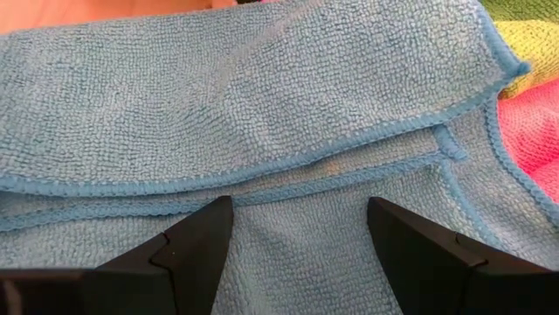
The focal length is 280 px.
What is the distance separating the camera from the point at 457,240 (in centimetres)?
7.1

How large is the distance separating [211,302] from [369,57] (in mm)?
99

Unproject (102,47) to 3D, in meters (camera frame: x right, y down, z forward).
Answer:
(-0.076, -0.048, 0.121)

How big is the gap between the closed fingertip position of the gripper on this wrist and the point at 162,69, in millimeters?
84

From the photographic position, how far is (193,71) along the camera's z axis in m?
0.121

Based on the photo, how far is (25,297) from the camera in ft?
0.115

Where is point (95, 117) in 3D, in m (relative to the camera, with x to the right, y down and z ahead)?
(-0.071, -0.016, 0.109)

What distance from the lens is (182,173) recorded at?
10.2 centimetres

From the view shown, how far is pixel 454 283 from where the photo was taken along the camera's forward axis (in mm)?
63

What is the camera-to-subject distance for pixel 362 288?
0.311ft

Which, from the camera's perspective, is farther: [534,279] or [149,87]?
[149,87]

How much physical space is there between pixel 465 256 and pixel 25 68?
16.3 centimetres

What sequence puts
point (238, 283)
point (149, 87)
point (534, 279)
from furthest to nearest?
point (149, 87), point (238, 283), point (534, 279)

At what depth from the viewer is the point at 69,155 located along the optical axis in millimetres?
100

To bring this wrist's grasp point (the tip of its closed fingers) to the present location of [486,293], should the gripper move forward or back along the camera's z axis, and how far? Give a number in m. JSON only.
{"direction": "back", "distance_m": 0.054}

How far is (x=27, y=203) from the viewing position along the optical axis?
0.097 meters

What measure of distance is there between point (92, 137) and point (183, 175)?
38mm

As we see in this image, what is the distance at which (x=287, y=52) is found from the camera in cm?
11.0

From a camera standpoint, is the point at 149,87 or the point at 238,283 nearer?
the point at 238,283

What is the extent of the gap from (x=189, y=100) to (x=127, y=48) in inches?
1.57

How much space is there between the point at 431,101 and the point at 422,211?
0.128 feet

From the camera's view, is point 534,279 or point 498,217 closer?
point 534,279

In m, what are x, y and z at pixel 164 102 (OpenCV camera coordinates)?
(-0.046, -0.023, 0.115)

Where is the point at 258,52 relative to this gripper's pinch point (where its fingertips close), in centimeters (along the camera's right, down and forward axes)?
(-1.8, -6.1, 0.4)

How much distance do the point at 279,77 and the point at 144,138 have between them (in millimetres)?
57

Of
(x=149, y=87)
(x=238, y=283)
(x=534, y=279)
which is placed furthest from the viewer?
(x=149, y=87)

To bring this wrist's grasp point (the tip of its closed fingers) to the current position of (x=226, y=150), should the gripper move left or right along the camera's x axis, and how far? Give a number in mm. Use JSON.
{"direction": "left", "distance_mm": 29}
